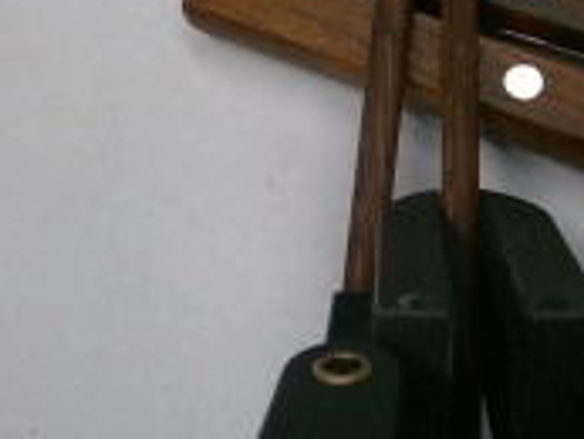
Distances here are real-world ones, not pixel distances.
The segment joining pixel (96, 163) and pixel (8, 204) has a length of 1.7 centimetres.
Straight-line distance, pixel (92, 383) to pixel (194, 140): 4.3 centimetres.
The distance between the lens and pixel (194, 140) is 13.0 centimetres.
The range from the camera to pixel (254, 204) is 12.4 centimetres.
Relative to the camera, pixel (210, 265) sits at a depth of 12.3 centimetres.
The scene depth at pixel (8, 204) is 13.4 centimetres.
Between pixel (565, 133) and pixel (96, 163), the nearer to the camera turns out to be pixel (565, 133).
